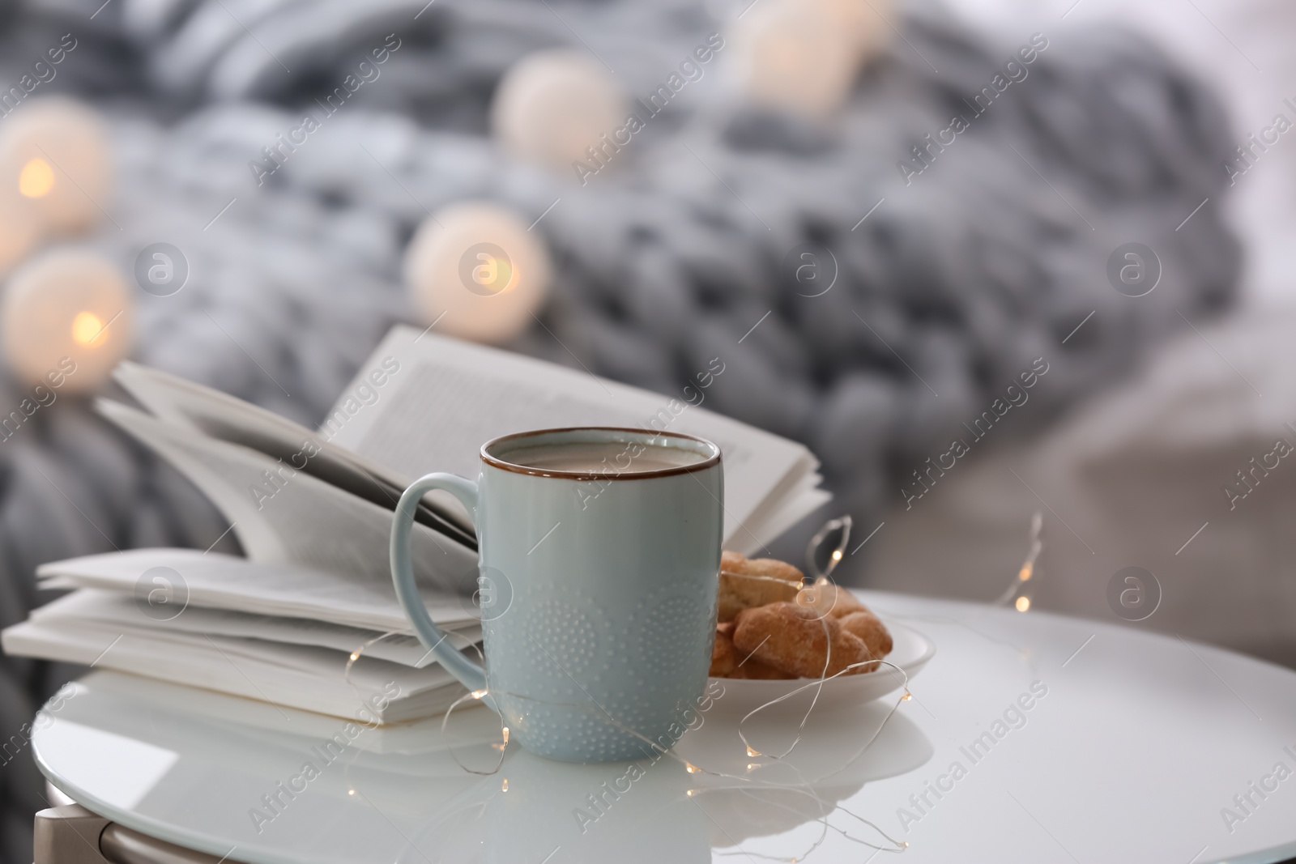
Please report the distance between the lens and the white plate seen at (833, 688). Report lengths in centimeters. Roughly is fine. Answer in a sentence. The white plate seen at (833, 688) has a depth from the camera of 65 centimeters.
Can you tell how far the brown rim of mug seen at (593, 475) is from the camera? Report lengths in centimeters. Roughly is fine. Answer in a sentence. Looking through the camera, the brown rim of mug seen at (593, 475) is about 59 centimeters away.
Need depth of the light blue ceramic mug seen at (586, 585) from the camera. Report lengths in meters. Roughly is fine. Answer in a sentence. From the lens, the light blue ceramic mug seen at (586, 585) is about 0.60 meters away.
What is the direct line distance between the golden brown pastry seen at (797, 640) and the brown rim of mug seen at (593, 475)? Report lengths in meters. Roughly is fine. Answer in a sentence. Measured in 3D, the distance from the golden brown pastry seen at (797, 640) to the brown rim of mug seen at (593, 475) is 0.12 meters.
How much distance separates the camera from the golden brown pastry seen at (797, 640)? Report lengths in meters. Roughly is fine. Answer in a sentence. The golden brown pastry seen at (797, 640) lies at roughly 0.66 meters from the camera.
